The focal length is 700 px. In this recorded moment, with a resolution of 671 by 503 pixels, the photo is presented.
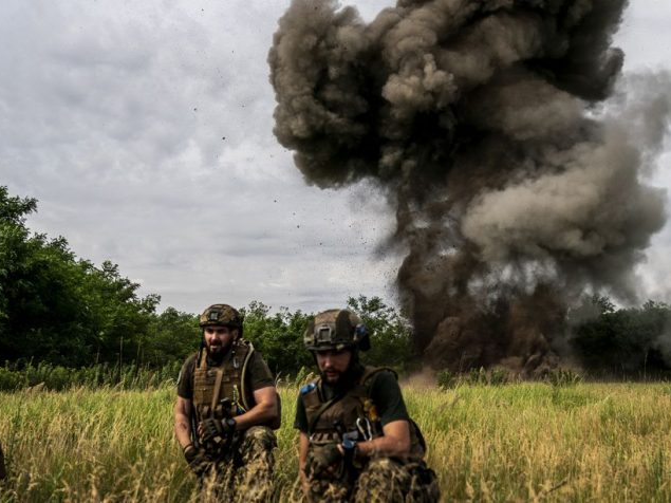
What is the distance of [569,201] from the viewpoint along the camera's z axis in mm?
29766

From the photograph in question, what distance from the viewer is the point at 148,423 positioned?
23.4 ft

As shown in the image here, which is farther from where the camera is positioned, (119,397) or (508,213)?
(508,213)

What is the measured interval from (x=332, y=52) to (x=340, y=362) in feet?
98.7

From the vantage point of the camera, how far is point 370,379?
3920 millimetres

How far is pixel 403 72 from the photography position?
3133 centimetres

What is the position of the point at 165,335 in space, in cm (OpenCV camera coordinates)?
(-1156, 571, 4687)

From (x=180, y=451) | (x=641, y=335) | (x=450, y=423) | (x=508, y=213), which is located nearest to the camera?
(x=180, y=451)

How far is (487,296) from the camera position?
109ft

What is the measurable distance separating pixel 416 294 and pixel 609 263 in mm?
8822

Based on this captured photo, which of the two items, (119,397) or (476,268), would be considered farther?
(476,268)

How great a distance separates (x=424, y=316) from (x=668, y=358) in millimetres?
13079

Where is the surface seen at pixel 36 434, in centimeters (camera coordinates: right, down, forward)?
(-263, 161, 601)

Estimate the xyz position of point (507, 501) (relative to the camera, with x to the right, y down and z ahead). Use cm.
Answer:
(95, 138, 388)

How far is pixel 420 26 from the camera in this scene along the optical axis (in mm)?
31782

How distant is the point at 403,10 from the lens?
113 feet

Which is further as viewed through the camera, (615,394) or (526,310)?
(526,310)

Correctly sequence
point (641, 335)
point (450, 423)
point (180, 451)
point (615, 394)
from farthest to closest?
1. point (641, 335)
2. point (615, 394)
3. point (450, 423)
4. point (180, 451)

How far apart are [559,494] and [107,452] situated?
11.1 ft

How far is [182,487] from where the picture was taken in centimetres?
517

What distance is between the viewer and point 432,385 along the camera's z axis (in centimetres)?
2767

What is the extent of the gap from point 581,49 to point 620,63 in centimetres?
211

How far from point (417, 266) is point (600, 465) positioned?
28.5 metres
